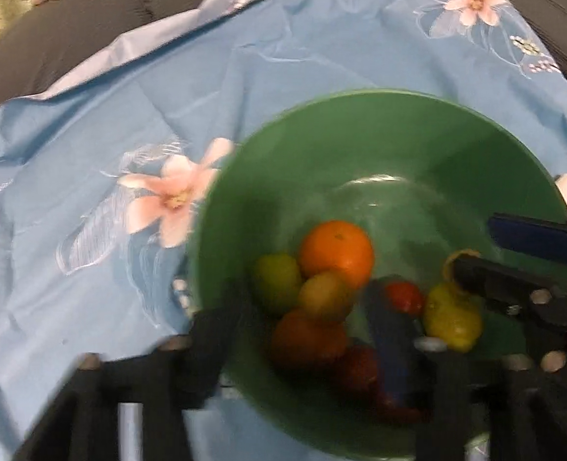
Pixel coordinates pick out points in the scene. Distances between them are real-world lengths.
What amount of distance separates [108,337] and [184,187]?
0.448ft

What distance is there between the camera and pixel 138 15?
1.149 feet

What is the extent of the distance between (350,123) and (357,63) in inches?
7.72

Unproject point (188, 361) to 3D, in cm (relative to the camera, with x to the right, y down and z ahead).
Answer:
(-2.6, 3.6, 7.4)

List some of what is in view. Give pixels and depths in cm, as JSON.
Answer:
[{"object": "small red fruit", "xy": [404, 296], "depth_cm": 16.2}, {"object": "green bowl", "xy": [380, 125], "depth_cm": 18.9}, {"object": "orange", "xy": [335, 252], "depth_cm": 16.6}, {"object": "light blue flowered cloth", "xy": [331, 36], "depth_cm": 36.7}]

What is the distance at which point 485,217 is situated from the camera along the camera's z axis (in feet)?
0.58

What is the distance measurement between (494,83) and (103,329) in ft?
1.69

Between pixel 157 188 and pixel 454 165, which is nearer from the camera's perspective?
pixel 454 165

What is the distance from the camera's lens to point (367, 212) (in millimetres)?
210

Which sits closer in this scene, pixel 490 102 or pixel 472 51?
pixel 490 102

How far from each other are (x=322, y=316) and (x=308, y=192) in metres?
0.09

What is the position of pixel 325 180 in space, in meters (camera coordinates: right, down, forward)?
(0.030, -0.036, 0.210)

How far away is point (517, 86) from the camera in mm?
280

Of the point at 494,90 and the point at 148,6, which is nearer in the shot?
the point at 494,90

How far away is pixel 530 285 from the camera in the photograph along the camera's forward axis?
0.263 ft

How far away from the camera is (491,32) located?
12.47 inches

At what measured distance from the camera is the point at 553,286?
74 mm

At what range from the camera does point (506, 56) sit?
0.31 m
